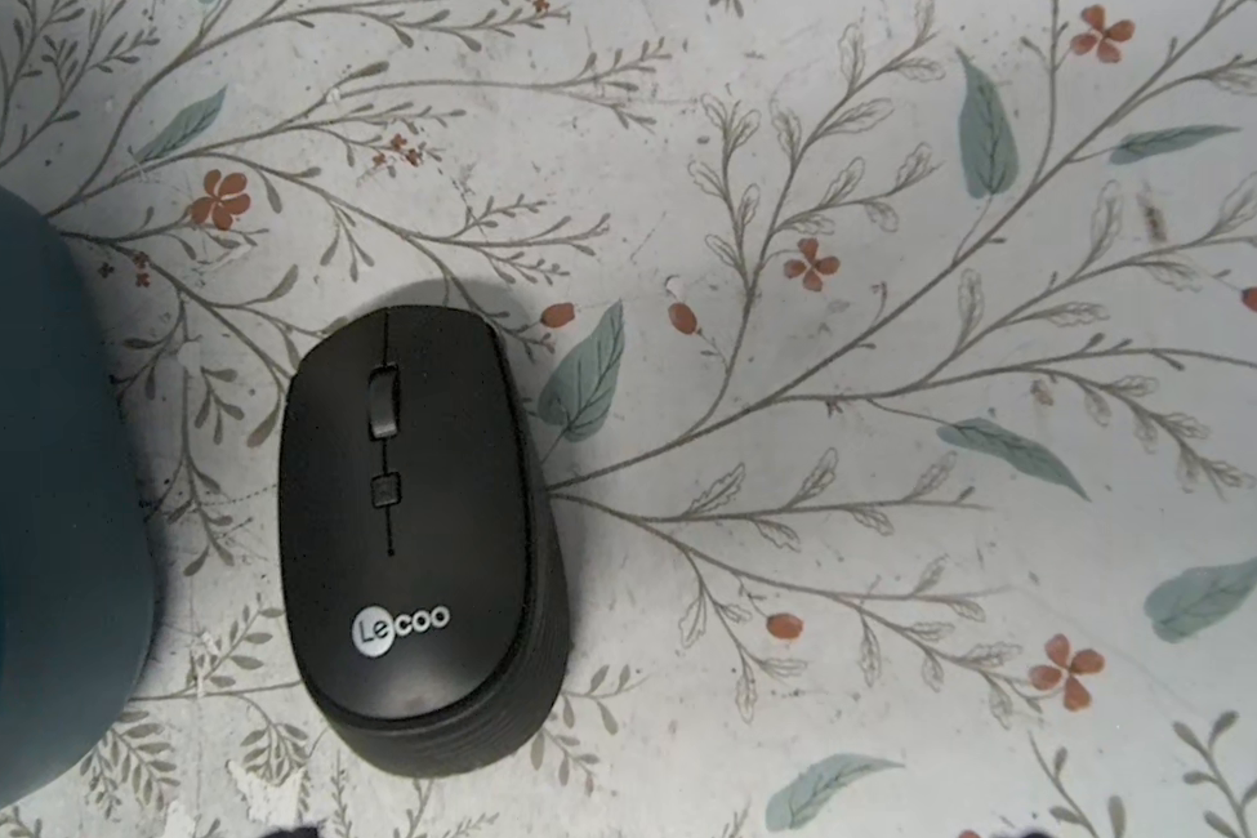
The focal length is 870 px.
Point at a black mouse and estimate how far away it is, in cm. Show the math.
Pixel: (420, 547)
Edges: (281, 559), (554, 522)
Size in the image = √((554 - 281)² + (559 - 522)²) = 275 px
Real size ≈ 5.9 cm
Depth = focal length × real size / size in the image = 870 × 5.9 / 275 = 18.7 cm
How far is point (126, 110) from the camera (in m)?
0.236
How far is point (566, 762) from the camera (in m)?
0.203
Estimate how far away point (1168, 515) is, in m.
0.196
